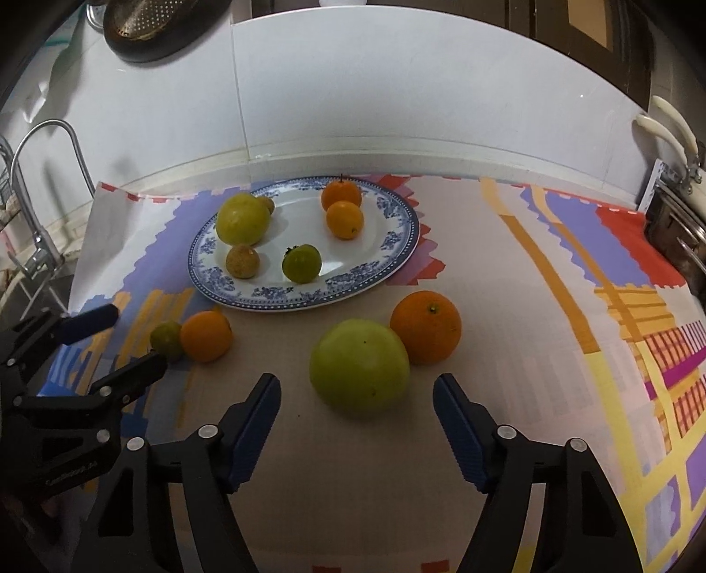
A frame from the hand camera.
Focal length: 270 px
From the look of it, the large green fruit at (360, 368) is 112 mm from the camera.
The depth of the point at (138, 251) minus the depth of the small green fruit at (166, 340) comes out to 112 mm.
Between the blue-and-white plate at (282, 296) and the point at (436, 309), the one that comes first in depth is the point at (436, 309).
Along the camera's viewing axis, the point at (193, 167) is 304 mm out.
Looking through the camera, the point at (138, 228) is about 295 mm away.
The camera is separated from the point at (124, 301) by 198 mm.
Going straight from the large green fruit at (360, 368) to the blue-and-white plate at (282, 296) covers 91 mm.
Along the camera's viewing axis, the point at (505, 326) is 172 mm out.
